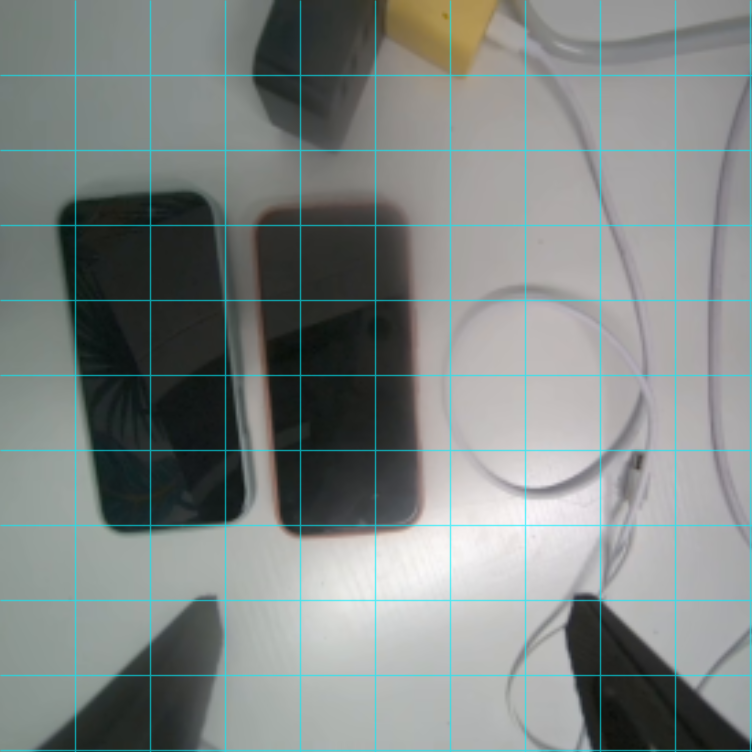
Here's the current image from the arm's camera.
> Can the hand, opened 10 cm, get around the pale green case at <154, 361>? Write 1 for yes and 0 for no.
1
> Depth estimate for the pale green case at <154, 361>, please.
19.5 cm
